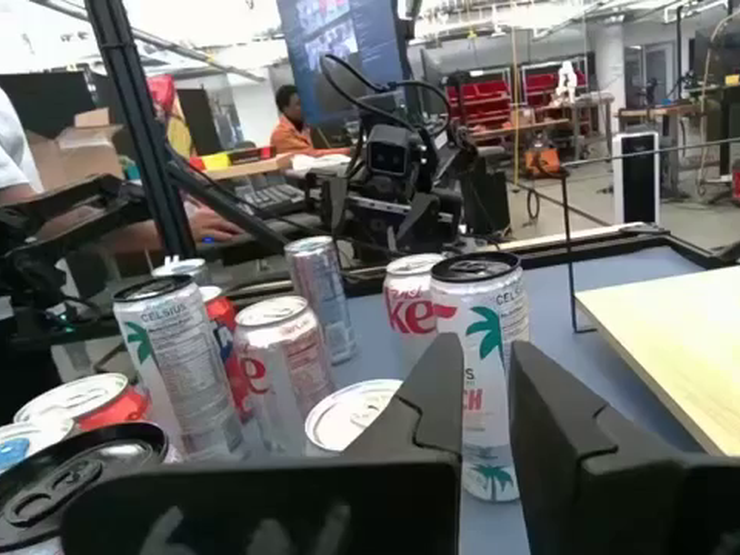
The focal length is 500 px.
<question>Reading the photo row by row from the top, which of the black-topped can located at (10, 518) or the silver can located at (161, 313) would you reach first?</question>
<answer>the silver can</answer>
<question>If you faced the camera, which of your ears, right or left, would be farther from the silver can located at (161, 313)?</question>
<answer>left</answer>
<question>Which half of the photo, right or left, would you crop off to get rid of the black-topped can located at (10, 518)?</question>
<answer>left</answer>
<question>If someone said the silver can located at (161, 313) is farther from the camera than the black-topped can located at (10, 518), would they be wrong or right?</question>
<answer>right</answer>
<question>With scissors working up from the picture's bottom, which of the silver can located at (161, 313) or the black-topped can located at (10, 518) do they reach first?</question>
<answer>the black-topped can</answer>
